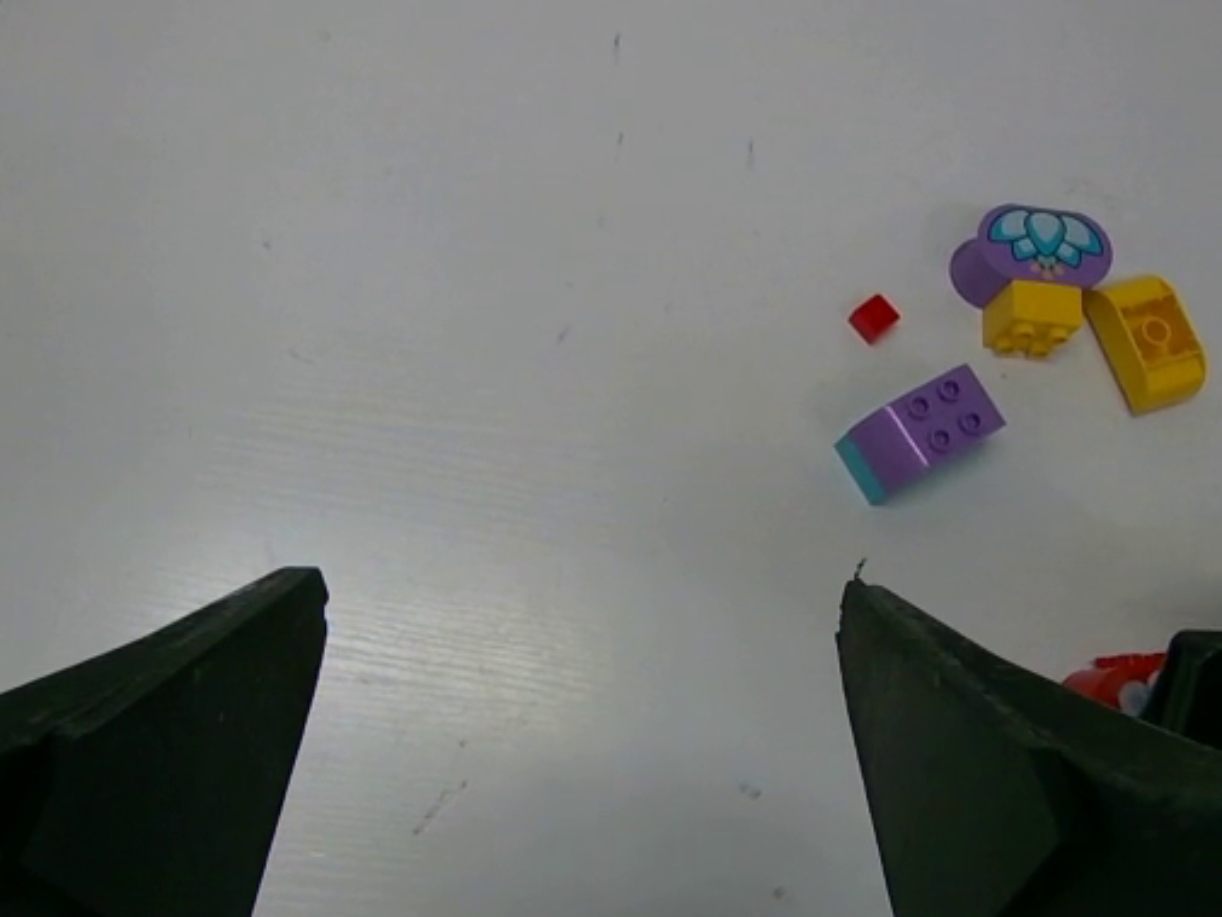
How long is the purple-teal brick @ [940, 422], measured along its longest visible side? 63 millimetres
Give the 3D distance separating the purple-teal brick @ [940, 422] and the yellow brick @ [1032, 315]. 73 millimetres
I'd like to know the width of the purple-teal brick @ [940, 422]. 33 millimetres
